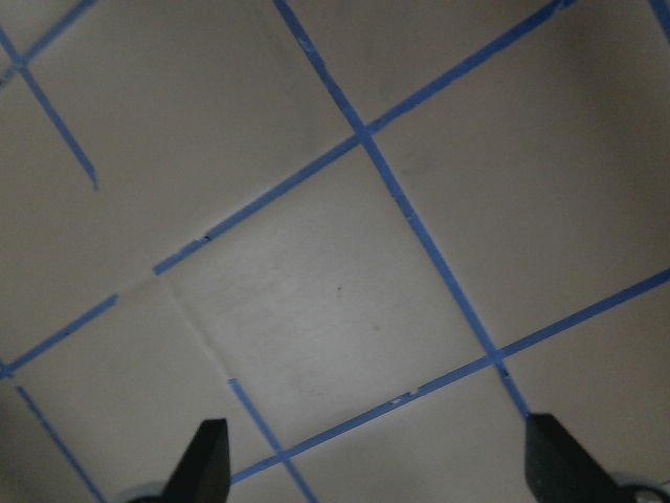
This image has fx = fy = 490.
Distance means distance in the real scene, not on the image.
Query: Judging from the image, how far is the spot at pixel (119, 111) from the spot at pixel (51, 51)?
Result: 8.4cm
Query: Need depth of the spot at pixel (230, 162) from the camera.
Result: 45.0cm
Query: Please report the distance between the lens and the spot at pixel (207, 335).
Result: 50.1cm
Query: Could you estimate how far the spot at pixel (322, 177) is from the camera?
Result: 43.9cm
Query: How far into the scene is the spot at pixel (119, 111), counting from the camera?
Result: 45.6cm
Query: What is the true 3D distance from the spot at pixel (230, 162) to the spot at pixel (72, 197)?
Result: 17.3cm
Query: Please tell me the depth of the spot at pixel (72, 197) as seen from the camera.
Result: 48.7cm
